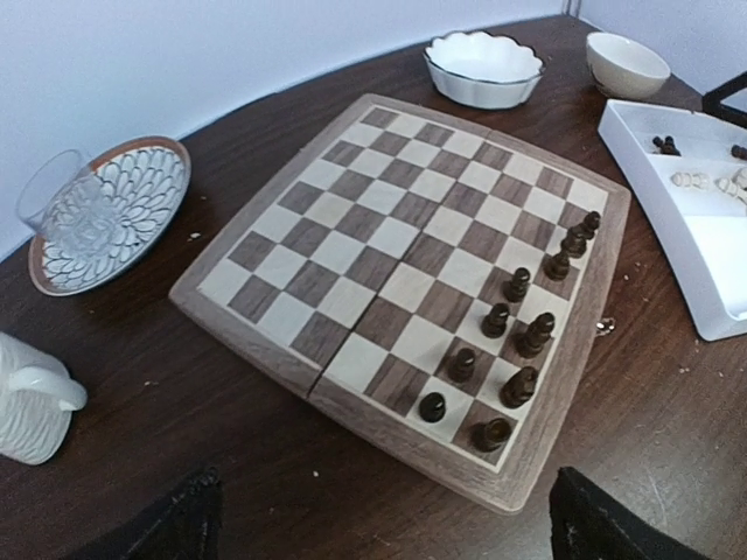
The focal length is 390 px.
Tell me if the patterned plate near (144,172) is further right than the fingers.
no
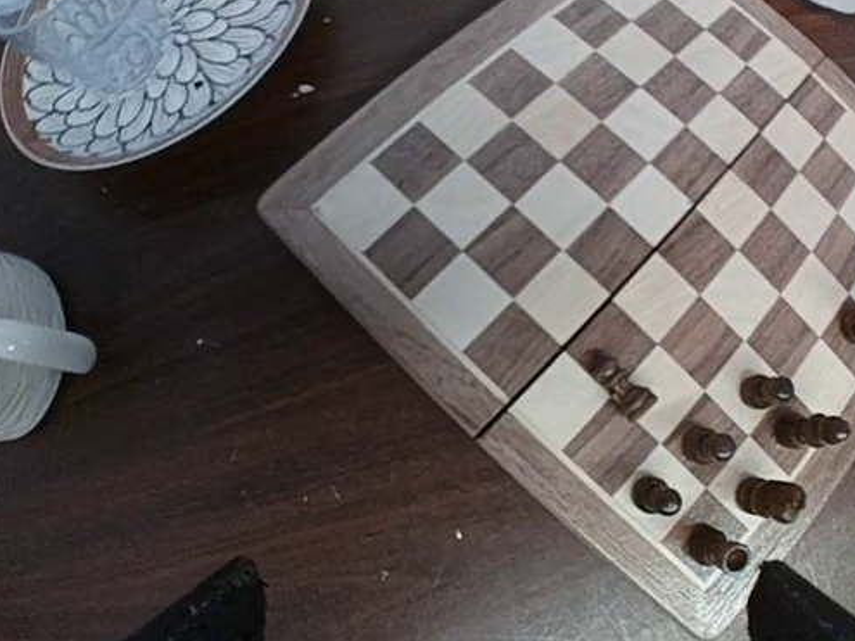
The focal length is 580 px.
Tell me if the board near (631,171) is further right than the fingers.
yes
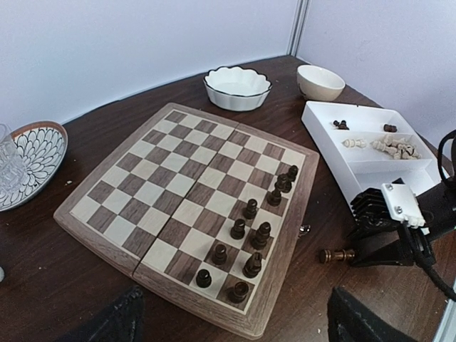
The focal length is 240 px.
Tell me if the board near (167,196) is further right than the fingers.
no
